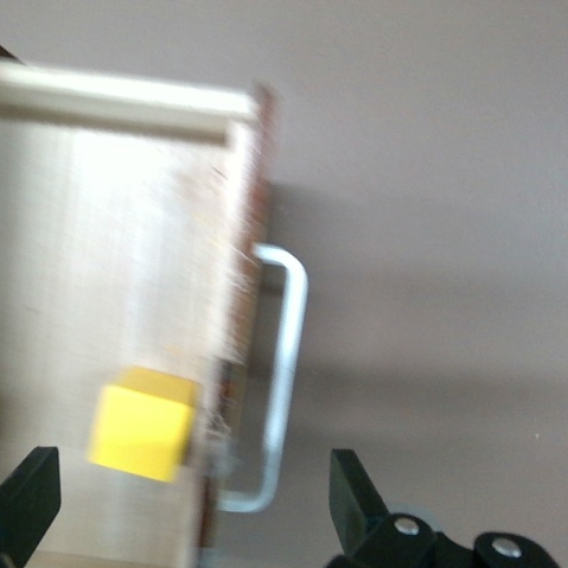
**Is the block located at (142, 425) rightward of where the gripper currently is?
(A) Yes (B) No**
B

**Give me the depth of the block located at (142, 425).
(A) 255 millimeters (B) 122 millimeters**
A

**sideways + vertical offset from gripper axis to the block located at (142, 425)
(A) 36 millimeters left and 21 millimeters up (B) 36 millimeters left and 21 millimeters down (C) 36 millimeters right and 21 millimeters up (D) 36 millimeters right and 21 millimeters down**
B

